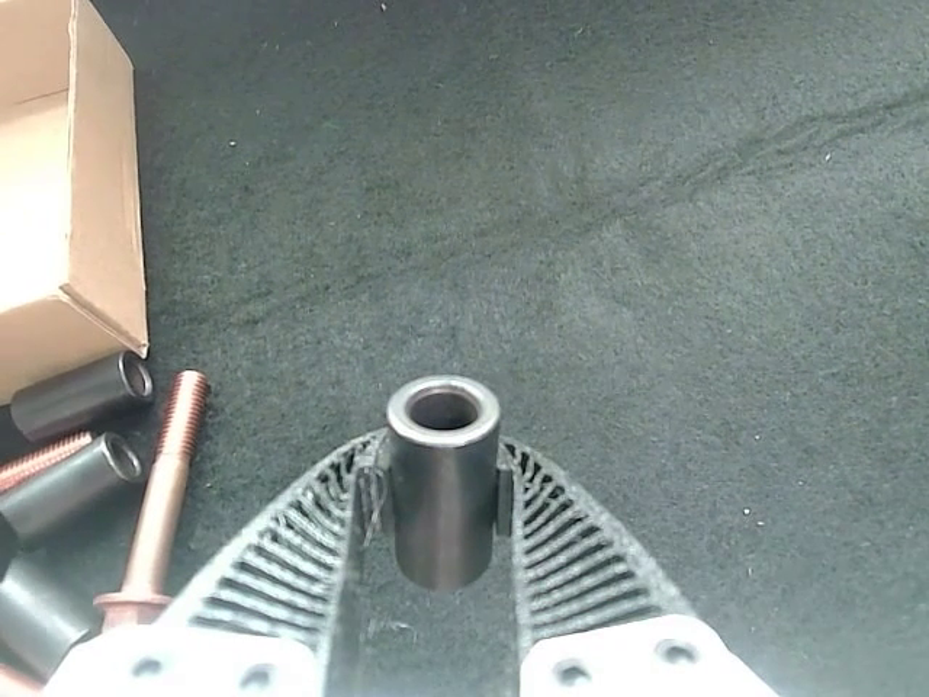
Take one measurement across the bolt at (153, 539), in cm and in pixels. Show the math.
Physical size ≈ 6.9 cm
Edge pixels: (123, 623), (208, 390)
Size in pixels = √((208 - 123)² + (623 - 390)²) = 248 px
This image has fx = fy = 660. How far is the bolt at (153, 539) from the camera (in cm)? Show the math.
Distance from the camera = focal length · physical size / size in pixels = 660 · 6.9 / 248 = 18.4 cm
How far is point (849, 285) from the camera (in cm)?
19.2
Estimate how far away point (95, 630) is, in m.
0.17
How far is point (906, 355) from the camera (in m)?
0.18
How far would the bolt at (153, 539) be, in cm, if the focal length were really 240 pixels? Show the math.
Distance from the camera = focal length · physical size / size in pixels = 240 · 6.9 / 248 = 6.7 cm
